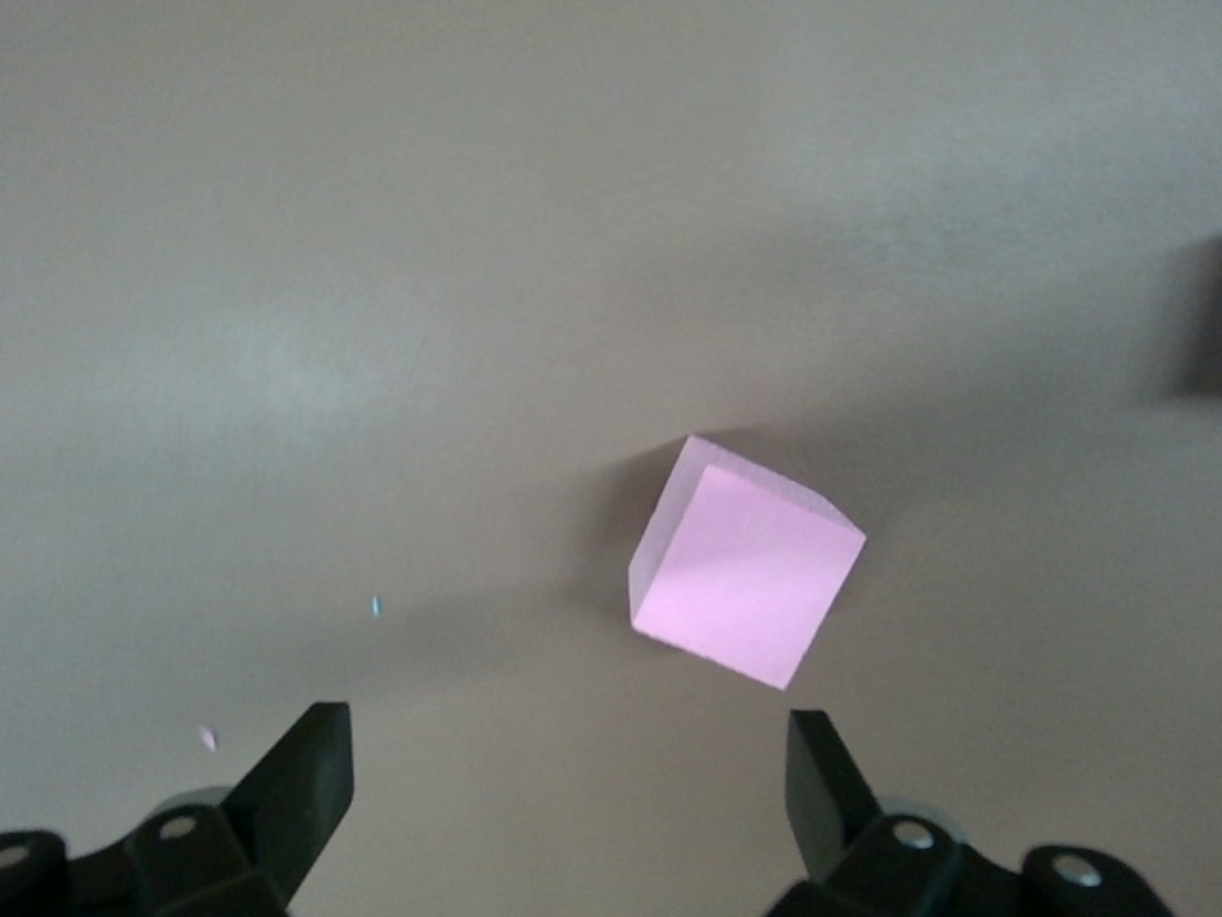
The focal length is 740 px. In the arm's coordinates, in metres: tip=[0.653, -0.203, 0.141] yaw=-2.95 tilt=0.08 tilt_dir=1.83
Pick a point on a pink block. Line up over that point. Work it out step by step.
Pink block: pixel (745, 558)
Where the gripper would land: (590, 560)
Offset right in the picture ≈ 0.053 m
Offset up in the picture ≈ 0.017 m
Picture right, in the arm's axes = (cos(yaw), sin(yaw)) = (cos(-2.95), sin(-2.95)) = (-0.982, -0.190)
Picture up, in the arm's axes = (-sin(yaw), cos(yaw)) = (0.190, -0.982)
Move = offset right × picture right + offset up × picture up = 0.053 × (-0.982, -0.190) + 0.017 × (0.190, -0.982) = (-0.049, -0.027) m
Target = tip + move = (0.653, -0.203) + (-0.049, -0.027) = (0.604, -0.230) m
Distance to move = √((-0.049)² + (-0.027)²) = 0.056 m
Lined up before moving (within 0.02 m)? 0.056 ≥ 0.02, so no
